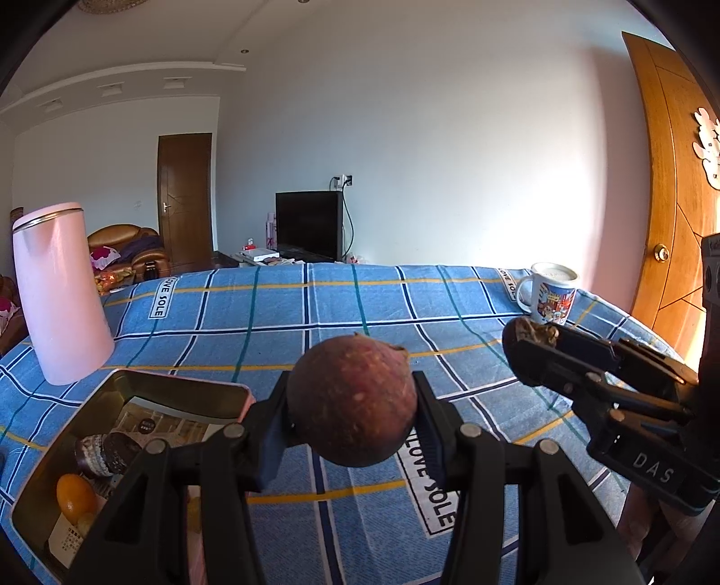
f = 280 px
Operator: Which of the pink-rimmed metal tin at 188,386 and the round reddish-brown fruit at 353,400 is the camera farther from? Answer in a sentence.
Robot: Of the pair the pink-rimmed metal tin at 188,386 and the round reddish-brown fruit at 353,400, the one farther out is the pink-rimmed metal tin.
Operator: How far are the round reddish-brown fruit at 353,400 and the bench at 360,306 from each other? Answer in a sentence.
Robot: The round reddish-brown fruit at 353,400 and the bench at 360,306 are 32.3 cm apart.
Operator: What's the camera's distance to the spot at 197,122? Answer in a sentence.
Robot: The estimated depth of the spot at 197,122 from the camera is 301.0 cm.
